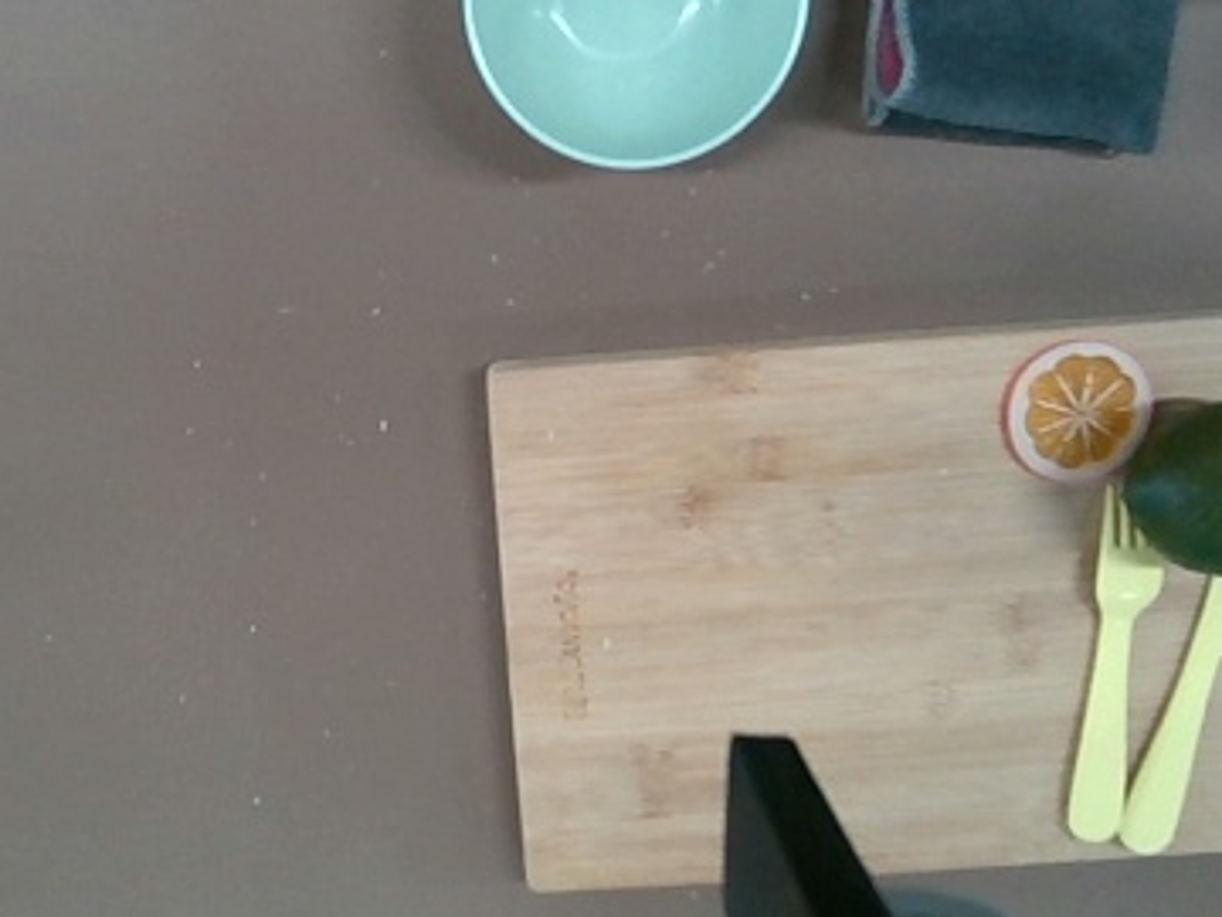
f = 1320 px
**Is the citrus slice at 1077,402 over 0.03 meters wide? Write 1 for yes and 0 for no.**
1

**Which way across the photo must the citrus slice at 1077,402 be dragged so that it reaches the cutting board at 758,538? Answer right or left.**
left

